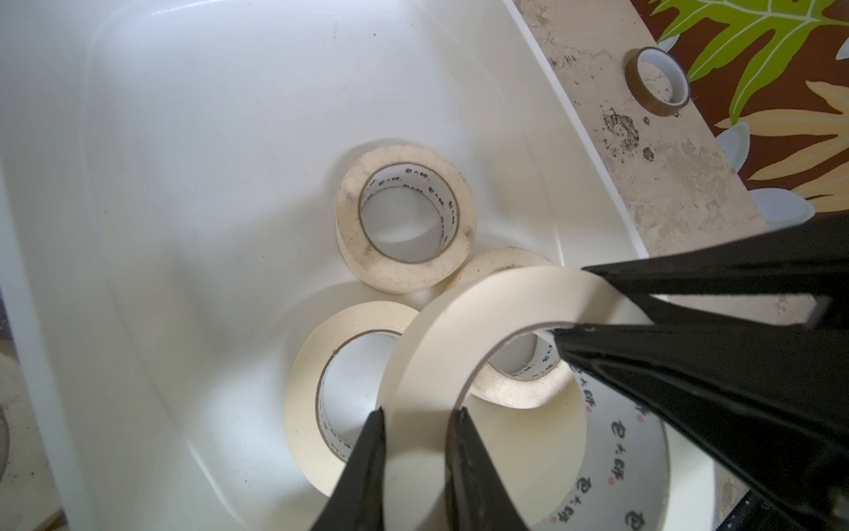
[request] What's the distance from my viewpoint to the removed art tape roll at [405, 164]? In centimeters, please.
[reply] 24.4cm.
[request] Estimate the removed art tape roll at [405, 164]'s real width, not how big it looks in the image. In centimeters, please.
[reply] 11.1cm.
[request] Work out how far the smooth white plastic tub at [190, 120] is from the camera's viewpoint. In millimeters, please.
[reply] 243mm.
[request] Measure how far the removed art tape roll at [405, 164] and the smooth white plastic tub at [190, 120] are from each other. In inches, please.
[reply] 7.1in.
